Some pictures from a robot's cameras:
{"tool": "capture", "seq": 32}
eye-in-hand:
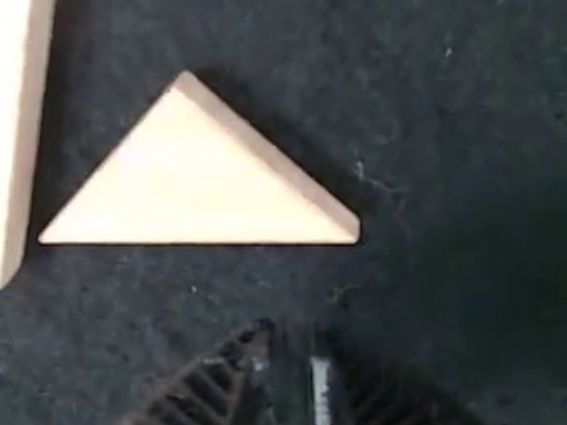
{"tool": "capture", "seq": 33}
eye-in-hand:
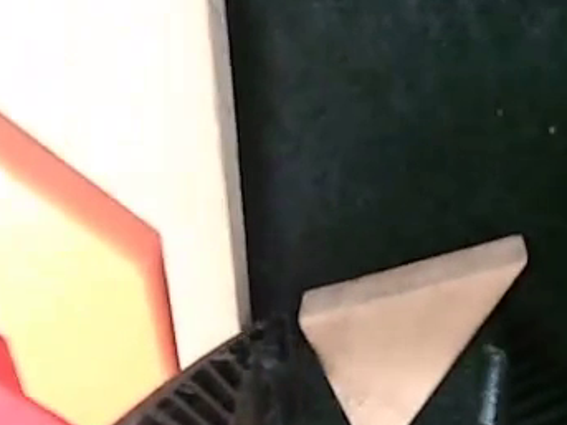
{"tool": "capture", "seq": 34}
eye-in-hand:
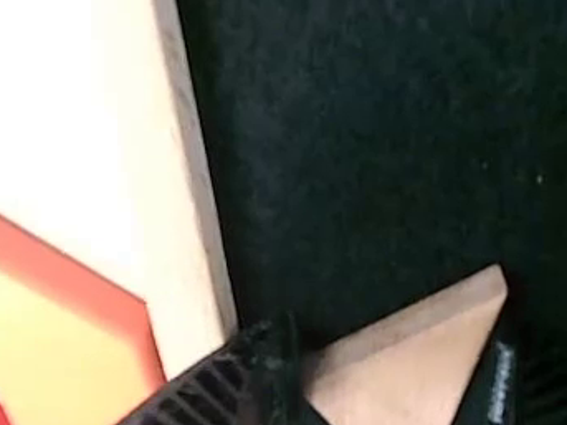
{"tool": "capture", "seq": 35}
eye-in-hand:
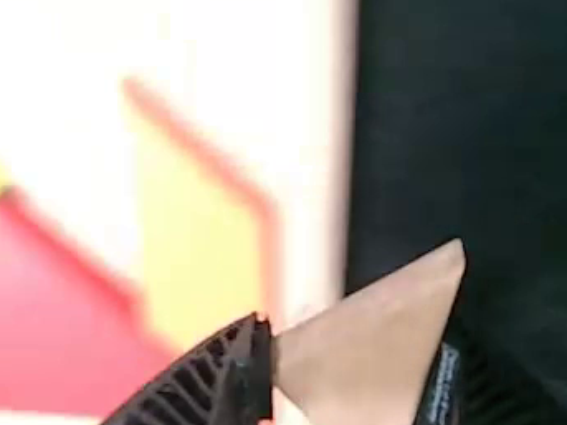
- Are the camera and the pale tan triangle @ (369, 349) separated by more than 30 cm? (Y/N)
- N
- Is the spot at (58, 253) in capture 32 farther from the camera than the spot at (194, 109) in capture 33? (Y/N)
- Y
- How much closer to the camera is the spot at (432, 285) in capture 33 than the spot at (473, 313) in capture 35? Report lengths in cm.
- 3.8 cm
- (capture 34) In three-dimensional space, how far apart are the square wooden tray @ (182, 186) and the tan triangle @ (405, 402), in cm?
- 5.1 cm
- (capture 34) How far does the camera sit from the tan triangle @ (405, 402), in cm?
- 11.8 cm
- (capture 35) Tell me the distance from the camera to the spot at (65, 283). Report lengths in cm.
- 15.3 cm
